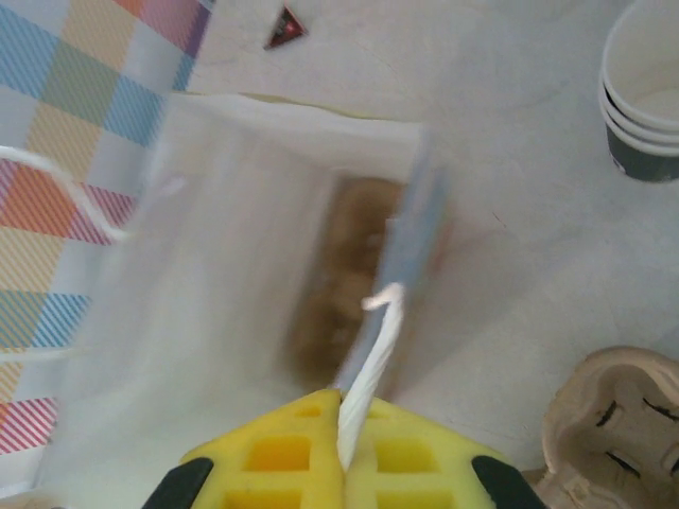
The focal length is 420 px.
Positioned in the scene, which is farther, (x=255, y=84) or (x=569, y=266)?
(x=255, y=84)

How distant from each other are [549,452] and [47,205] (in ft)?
2.19

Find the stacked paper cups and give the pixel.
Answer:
(642, 94)

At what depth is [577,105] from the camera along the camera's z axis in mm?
369

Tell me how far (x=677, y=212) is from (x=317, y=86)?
0.40 m

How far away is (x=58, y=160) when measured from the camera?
588 mm

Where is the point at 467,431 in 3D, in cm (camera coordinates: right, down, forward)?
(11.9, 15.7, 37.1)

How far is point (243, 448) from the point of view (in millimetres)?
67

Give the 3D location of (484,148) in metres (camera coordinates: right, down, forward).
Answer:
(0.146, -0.104, 0.405)

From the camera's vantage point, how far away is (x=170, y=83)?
2.286ft

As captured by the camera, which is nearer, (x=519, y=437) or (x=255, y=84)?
(x=519, y=437)

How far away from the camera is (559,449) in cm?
27.2

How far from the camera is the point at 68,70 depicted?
569mm

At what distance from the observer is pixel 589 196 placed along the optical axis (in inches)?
13.90

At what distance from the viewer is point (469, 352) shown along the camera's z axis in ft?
1.25

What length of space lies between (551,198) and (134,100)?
61.7 cm

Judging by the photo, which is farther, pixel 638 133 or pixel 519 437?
pixel 519 437
